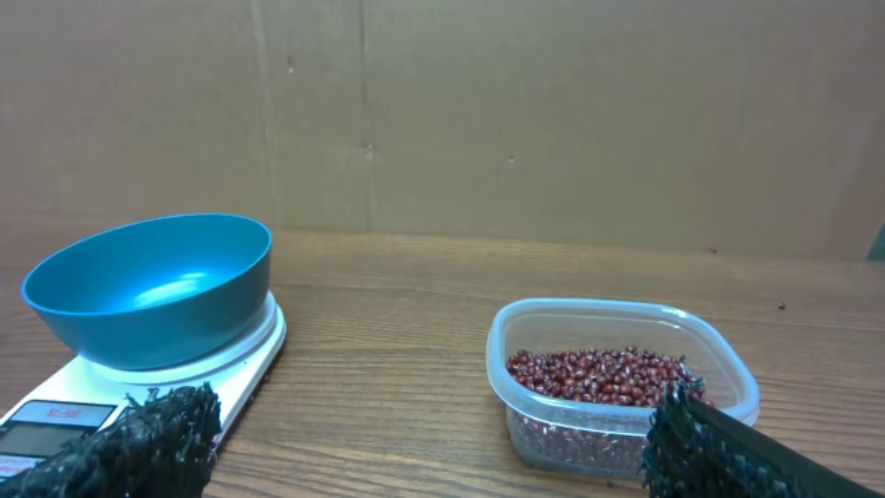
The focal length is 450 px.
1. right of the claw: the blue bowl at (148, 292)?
No.
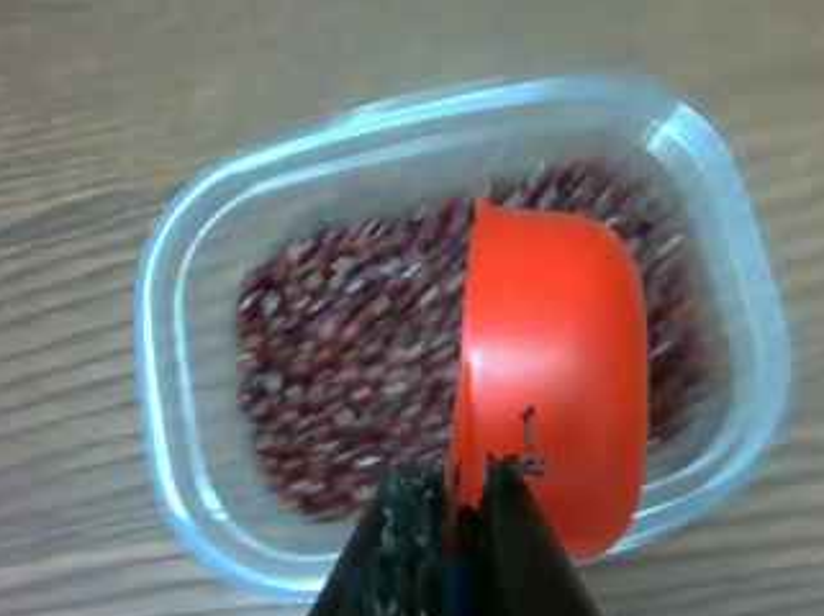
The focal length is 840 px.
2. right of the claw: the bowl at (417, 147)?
No.
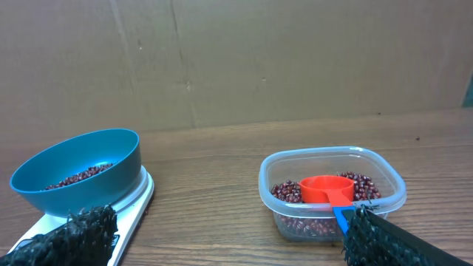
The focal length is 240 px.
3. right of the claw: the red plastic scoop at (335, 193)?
Yes.
